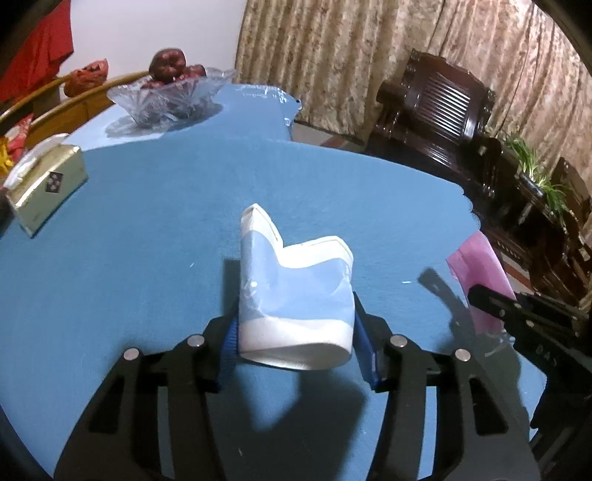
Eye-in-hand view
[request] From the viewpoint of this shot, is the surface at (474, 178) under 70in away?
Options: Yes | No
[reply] Yes
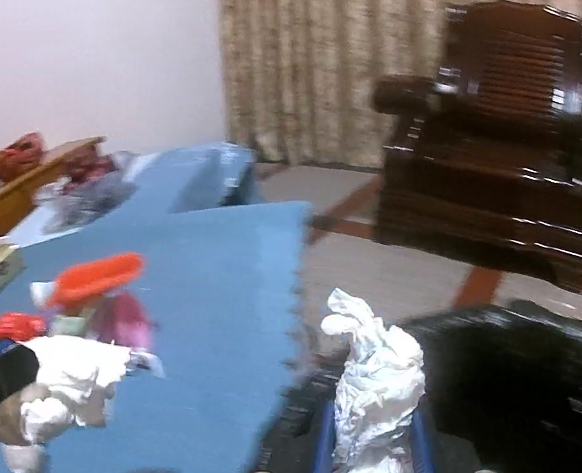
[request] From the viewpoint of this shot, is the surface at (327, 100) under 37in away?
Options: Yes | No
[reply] No
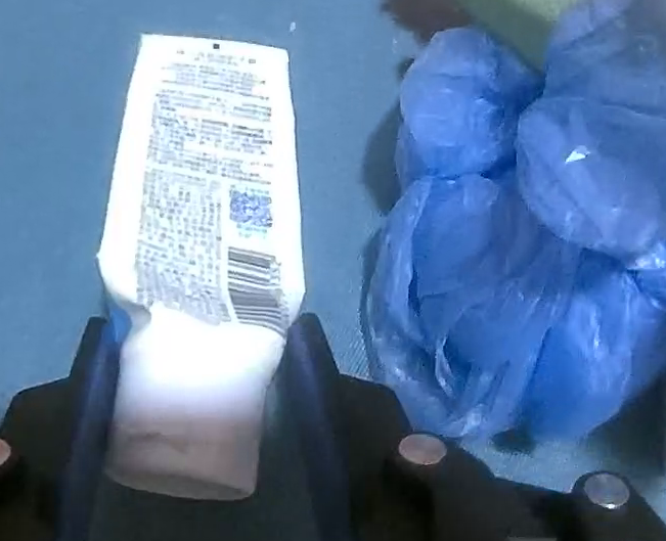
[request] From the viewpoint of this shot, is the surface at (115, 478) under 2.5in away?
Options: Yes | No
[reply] No
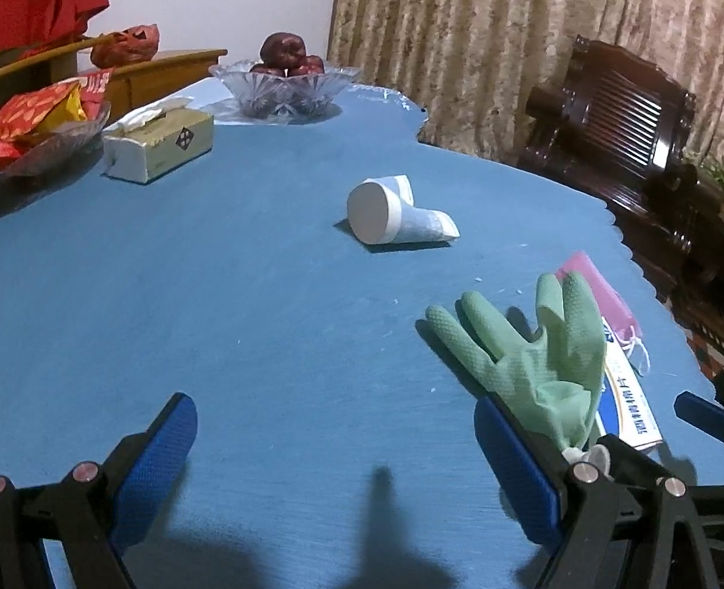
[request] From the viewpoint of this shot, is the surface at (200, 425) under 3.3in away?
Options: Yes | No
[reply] No
